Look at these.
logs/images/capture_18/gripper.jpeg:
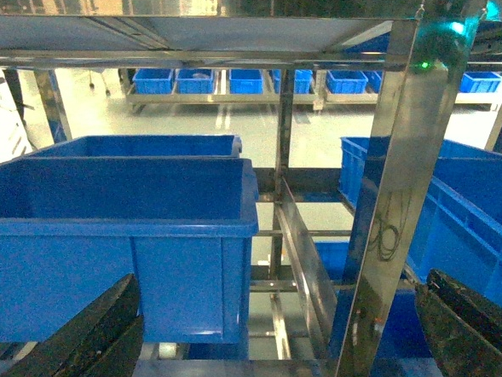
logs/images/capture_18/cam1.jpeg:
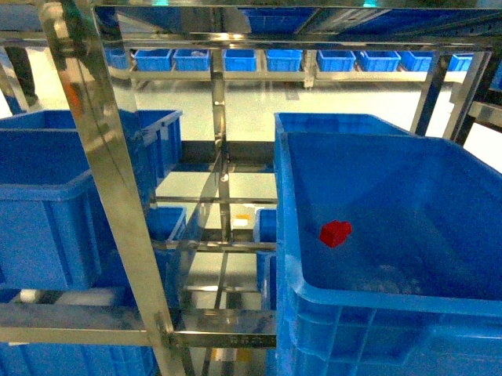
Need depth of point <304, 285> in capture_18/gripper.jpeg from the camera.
24.7 in.
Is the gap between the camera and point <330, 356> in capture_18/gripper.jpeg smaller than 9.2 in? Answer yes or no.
No.
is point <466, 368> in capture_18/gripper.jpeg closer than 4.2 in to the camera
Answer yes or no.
Yes.
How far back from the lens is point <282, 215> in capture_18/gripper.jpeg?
36.6 in.
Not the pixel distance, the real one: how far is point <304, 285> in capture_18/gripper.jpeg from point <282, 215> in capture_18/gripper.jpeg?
12.6 in.
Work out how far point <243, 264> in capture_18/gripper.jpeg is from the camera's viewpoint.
15.7 in.
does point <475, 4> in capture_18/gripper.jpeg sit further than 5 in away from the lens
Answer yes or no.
Yes.
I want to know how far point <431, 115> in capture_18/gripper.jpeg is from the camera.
9.0 in.
